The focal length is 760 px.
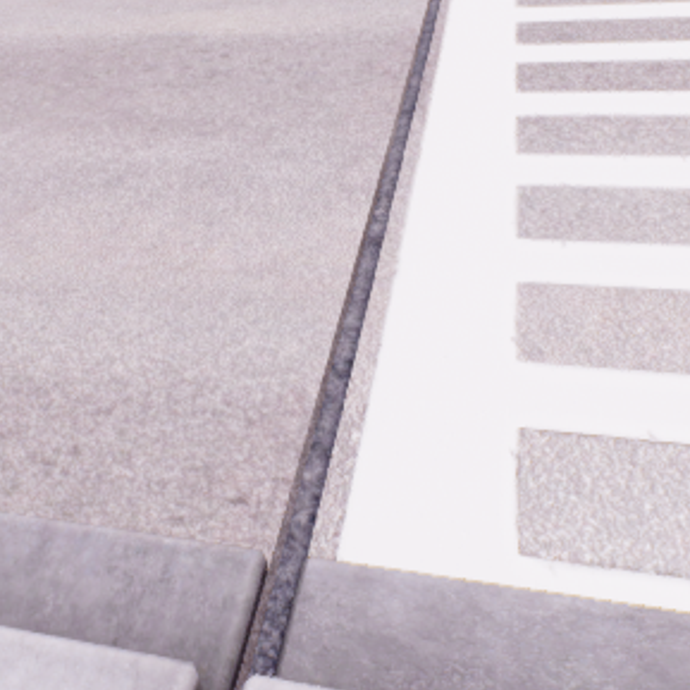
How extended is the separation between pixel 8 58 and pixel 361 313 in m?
3.83

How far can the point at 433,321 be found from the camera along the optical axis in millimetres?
2748

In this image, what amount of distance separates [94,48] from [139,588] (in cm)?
442

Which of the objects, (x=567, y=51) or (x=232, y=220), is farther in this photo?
(x=567, y=51)

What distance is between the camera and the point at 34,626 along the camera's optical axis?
1.94m

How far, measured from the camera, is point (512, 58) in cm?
442

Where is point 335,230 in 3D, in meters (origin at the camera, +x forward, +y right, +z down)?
(3.21, -0.05, -0.50)

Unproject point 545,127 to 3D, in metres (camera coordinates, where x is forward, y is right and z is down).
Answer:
(3.74, 0.99, -1.10)

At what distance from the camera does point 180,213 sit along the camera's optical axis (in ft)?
11.2

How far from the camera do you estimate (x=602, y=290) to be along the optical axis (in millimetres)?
2805

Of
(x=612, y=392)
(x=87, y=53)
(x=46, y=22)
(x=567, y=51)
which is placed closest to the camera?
(x=612, y=392)

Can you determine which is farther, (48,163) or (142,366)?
(48,163)

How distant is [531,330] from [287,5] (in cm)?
400

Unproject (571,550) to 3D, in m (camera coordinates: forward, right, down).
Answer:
(2.08, 0.56, 0.49)

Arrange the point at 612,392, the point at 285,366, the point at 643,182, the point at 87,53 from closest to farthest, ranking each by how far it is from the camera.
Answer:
the point at 612,392 < the point at 285,366 < the point at 643,182 < the point at 87,53

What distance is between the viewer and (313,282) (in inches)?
117

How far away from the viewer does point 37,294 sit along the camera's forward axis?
3.04 metres

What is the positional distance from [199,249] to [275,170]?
694 mm

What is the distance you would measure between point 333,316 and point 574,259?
952 mm

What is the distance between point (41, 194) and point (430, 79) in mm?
2256

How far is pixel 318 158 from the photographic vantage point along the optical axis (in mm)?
3693

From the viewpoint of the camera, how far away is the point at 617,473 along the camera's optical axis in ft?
7.33

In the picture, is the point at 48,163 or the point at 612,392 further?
the point at 48,163
